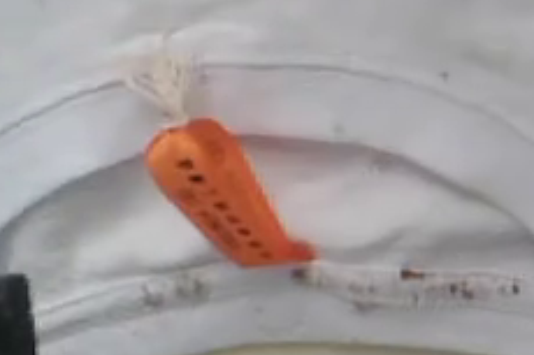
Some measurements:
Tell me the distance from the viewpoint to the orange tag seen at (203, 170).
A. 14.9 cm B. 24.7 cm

B. 24.7 cm

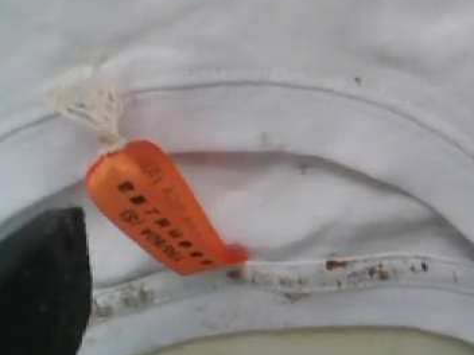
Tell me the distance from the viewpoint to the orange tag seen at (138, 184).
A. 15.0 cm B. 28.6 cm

A. 15.0 cm

